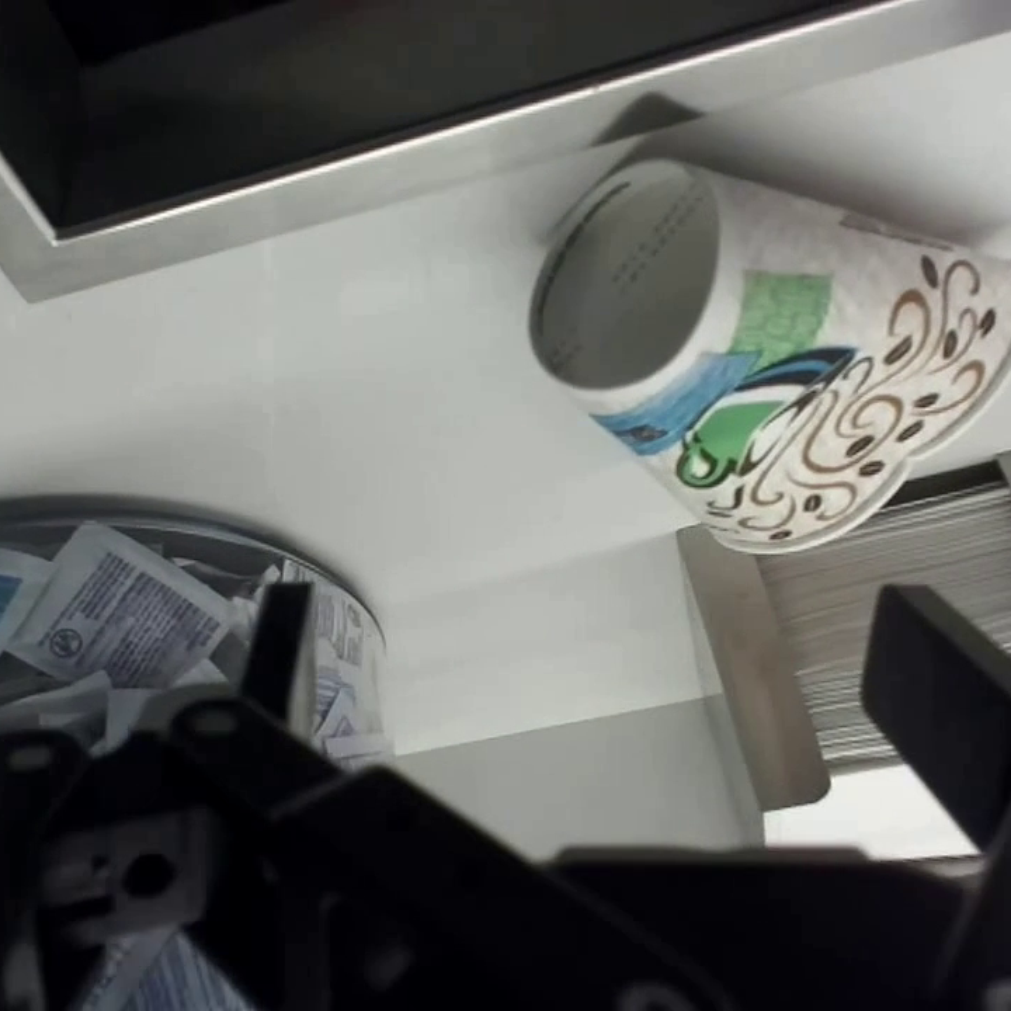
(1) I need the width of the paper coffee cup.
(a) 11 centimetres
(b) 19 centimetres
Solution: a
